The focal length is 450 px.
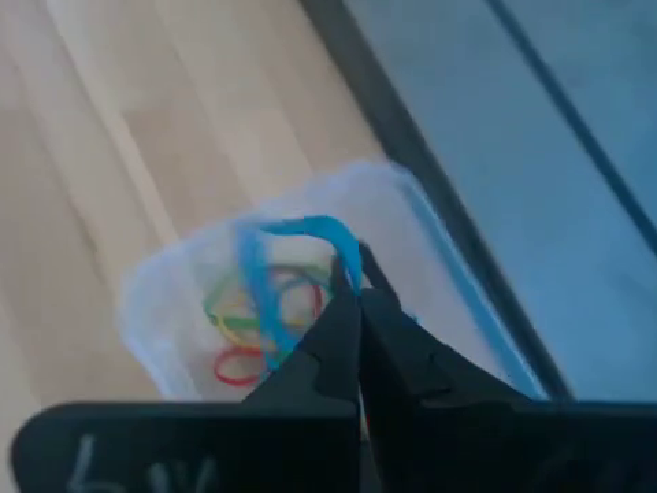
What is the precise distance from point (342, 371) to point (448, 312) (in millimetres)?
225

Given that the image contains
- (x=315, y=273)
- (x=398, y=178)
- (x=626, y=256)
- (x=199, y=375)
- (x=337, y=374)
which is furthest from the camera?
(x=626, y=256)

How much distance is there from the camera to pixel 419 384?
64mm

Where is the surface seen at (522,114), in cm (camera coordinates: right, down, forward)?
(14.9, -10.2, 35.0)

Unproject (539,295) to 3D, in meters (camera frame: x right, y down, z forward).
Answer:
(0.141, 0.033, 0.304)

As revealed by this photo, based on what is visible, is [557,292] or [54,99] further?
[557,292]

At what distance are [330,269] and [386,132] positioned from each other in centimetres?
10.7

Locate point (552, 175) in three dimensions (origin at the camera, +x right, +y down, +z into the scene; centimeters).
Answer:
(16.6, -5.2, 34.0)

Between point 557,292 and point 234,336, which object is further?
point 557,292

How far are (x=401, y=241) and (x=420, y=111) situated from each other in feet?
0.33

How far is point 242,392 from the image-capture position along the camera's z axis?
23.4 centimetres

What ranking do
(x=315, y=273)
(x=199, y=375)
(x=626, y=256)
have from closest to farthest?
(x=199, y=375) → (x=315, y=273) → (x=626, y=256)

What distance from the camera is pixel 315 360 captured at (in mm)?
70

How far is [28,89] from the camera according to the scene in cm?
24.5

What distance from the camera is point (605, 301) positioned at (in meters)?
0.32

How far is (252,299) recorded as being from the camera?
24.9 cm

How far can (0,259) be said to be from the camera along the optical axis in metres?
0.22

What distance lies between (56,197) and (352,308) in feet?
0.69

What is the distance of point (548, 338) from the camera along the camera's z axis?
11.61 inches

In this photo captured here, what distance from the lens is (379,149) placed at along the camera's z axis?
11.89 inches

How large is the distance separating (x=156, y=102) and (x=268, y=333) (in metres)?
0.16

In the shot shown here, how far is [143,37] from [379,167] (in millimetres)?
174
